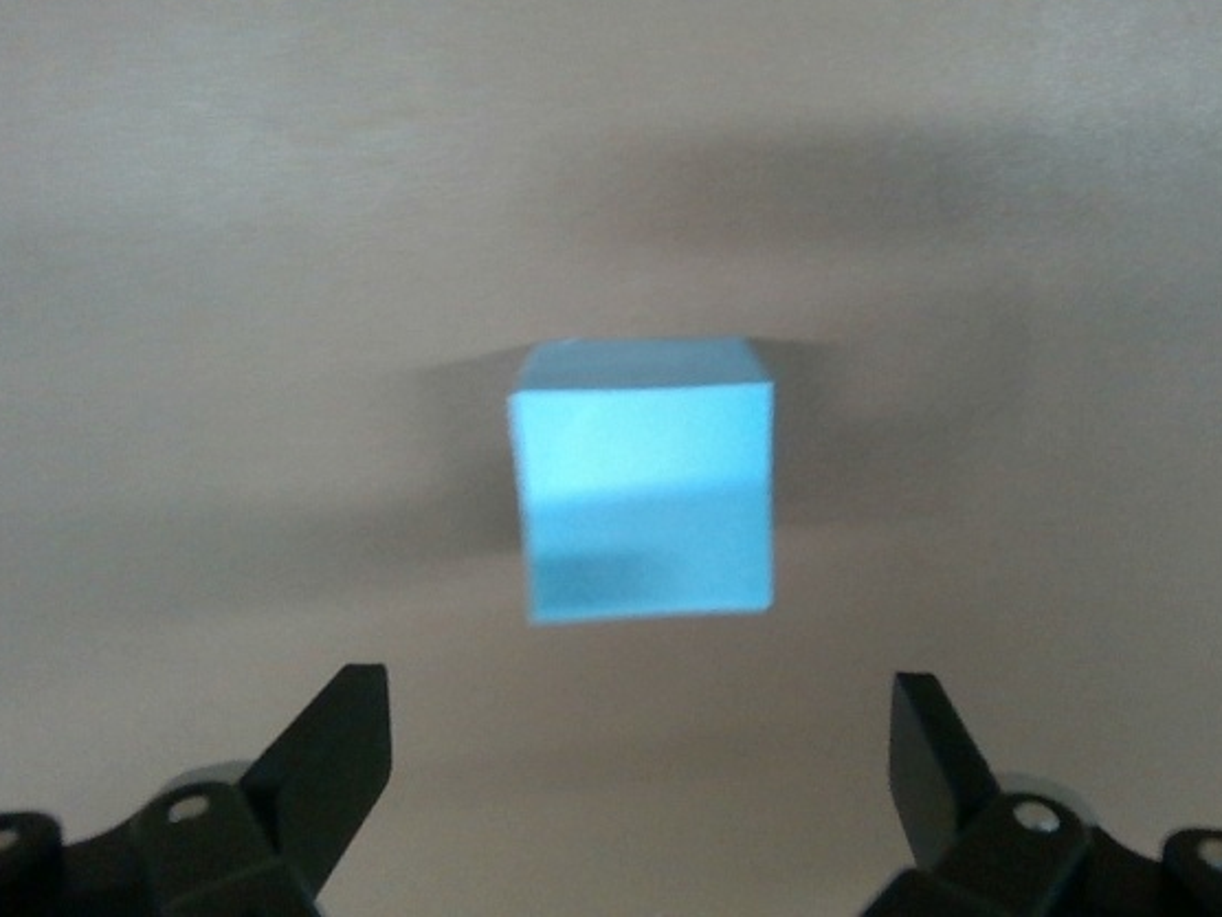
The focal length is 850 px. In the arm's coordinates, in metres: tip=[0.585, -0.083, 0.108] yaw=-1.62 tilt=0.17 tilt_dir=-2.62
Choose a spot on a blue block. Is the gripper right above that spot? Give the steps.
Blue block: at (645, 484)
Going straight down, the gripper lands at: (634, 600)
Offset right in the picture ≈ 0.004 m
Offset up in the picture ≈ 0.029 m
Picture right, in the arm's axes = (cos(yaw), sin(yaw)) = (cos(-1.62), sin(-1.62)) = (-0.049, -0.999)
Picture up, in the arm's axes = (-sin(yaw), cos(yaw)) = (0.999, -0.049)
Move = offset right × picture right + offset up × picture up = 0.004 × (-0.049, -0.999) + 0.029 × (0.999, -0.049) = (0.029, -0.005) m
Goal = tip + move = (0.585, -0.083) + (0.029, -0.005) = (0.614, -0.088) m
Distance to move = √(0.029² + (-0.005)²) = 0.029 m
Lined up (within 0.02 m)? 0.029 ≥ 0.02, so no
